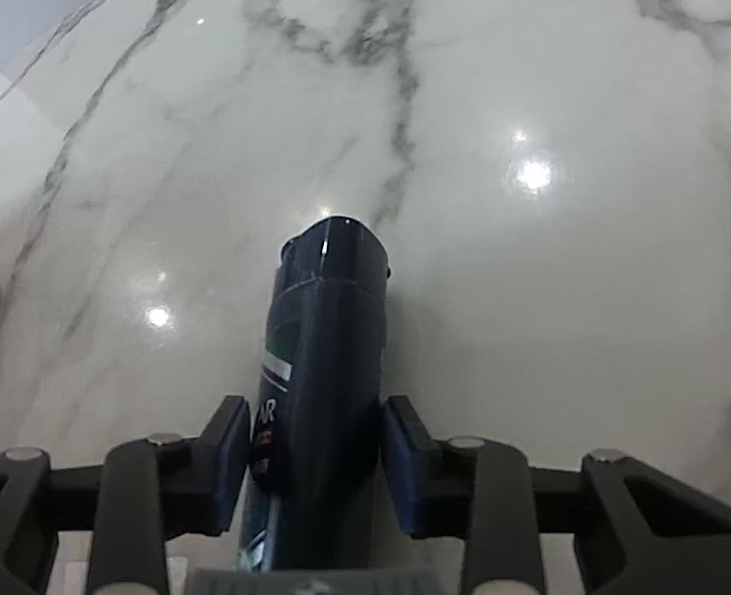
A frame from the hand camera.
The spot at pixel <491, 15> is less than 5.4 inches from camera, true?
no
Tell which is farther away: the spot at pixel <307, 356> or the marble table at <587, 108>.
the marble table at <587, 108>
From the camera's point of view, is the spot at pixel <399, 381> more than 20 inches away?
no
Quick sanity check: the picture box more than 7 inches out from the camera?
This image doesn't seem to have a picture box in it.
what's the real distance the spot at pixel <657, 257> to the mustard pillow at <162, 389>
I don't see a mustard pillow.
